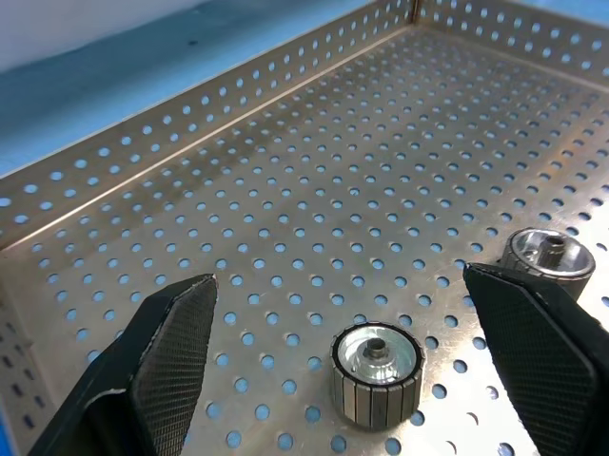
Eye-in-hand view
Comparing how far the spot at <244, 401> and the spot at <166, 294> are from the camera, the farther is the spot at <244, 401>.
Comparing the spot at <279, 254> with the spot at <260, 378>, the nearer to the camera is the spot at <260, 378>.
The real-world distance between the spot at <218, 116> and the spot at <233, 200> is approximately 3.3 inches.
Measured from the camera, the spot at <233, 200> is 10.8 inches away.
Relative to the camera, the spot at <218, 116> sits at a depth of 12.2 inches.
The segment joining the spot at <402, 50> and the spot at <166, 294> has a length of 15.3 inches.
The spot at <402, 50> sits 15.3 inches from the camera.
